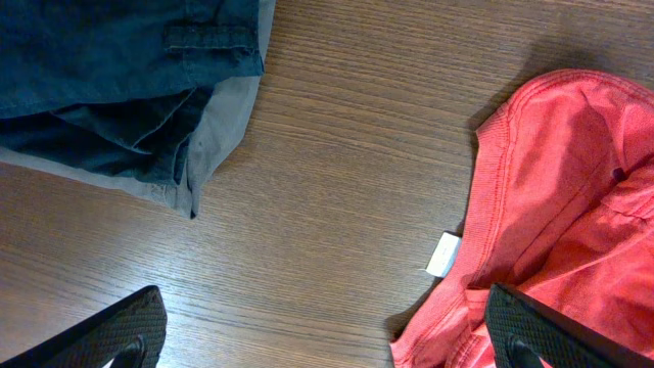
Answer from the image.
Q1. If each half of the frame held a separate inventory, which half's inventory, left or right, would contain the red cloth at (559, 239)?
A1. right

Q2. Suppose the red cloth at (559, 239) moved straight down the image without any sideways drift. Would it end up in the right half of the frame?
A2. yes

